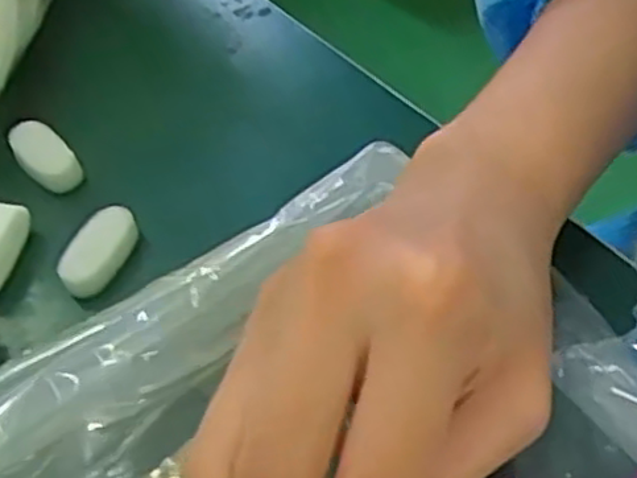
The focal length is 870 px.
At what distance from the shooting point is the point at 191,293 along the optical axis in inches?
9.59

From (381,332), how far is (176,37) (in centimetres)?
28.0

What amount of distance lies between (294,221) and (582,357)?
92mm

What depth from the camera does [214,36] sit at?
1.328ft

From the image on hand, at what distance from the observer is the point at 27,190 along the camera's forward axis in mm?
326

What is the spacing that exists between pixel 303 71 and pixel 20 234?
172 mm

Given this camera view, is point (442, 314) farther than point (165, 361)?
No

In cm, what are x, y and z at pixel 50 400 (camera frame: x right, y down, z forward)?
(-6.8, 4.1, 22.1)

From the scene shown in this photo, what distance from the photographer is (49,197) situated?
0.326 m

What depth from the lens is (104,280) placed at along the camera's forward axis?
0.979ft

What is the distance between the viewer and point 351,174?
0.886 ft

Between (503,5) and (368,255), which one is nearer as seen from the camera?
(368,255)

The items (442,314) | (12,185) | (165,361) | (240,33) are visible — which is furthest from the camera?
(240,33)

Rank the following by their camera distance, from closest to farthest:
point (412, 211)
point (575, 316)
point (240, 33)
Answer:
point (412, 211), point (575, 316), point (240, 33)

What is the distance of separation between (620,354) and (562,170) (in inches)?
2.15

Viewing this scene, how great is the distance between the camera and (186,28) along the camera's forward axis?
0.415 m

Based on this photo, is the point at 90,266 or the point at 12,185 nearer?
the point at 90,266

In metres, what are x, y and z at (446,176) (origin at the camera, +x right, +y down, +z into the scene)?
(0.035, -0.017, 0.238)

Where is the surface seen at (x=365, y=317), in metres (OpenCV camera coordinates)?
(0.010, 0.016, 0.179)

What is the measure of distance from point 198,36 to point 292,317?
0.845 feet

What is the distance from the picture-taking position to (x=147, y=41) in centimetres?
42.0

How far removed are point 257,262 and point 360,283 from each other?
75mm

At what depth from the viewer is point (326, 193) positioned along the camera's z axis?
0.877 ft
